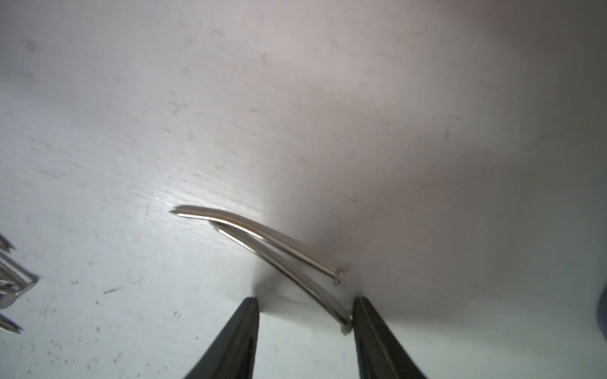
State how much farther from the camera pixel (200,287) is than pixel (472,13).
3.3 cm.
depth of pixel (299,308)
9.8 cm.
Which is nearer to us in this shot, pixel (172,143) or pixel (138,315)?
Pixel (172,143).
Range to pixel (163,207)?
8.6 cm.
What's the depth to pixel (429,278)?
9.1 cm.
